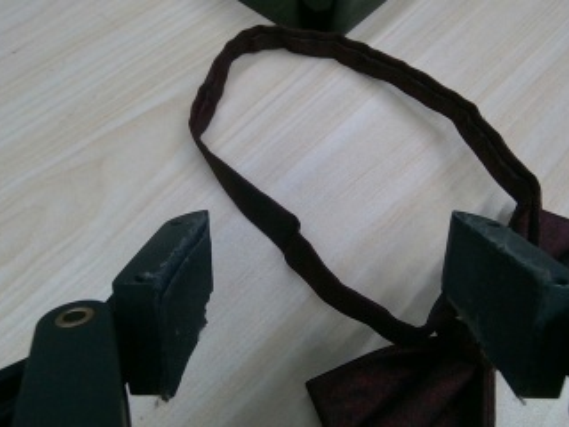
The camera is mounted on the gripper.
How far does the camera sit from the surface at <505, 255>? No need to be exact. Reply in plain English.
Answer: From the viewpoint of this photo, the surface at <505, 255> is 8 centimetres away.
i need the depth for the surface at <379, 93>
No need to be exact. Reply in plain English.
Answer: The depth of the surface at <379, 93> is 18 centimetres.
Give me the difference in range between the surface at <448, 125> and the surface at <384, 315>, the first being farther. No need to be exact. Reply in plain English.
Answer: Relative to the camera, the surface at <448, 125> is deeper than the surface at <384, 315> by 4 centimetres.
